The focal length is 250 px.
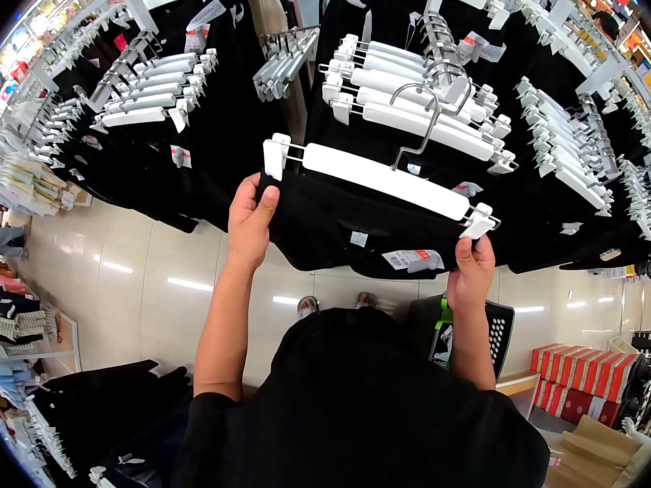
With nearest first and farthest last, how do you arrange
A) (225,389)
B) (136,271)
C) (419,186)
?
1. (419,186)
2. (225,389)
3. (136,271)

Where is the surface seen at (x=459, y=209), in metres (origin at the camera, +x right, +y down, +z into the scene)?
(0.157, -0.040, 0.263)

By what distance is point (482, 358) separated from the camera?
310 mm

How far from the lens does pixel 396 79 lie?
0.32 meters

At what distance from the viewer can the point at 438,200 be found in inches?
10.43

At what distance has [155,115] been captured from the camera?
327mm

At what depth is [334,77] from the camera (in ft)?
1.02

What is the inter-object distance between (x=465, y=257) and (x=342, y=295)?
1.10 meters

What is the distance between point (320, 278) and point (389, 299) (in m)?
0.40

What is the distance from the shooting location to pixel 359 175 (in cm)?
27.1

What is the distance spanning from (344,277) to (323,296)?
0.511 ft

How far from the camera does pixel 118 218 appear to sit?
127.4cm

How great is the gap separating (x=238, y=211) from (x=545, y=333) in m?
2.36

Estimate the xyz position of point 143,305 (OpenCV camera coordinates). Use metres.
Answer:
(-1.277, 0.438, 1.370)

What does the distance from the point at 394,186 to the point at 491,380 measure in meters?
0.37

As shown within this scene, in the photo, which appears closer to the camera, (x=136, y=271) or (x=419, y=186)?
(x=419, y=186)

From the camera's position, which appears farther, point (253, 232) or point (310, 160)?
point (253, 232)

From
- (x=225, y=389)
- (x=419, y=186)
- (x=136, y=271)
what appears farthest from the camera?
(x=136, y=271)

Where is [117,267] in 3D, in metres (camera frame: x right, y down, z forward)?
(-1.493, 0.179, 1.334)

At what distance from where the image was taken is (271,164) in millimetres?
292

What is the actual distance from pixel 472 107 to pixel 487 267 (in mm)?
257

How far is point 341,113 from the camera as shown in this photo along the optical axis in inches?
13.33
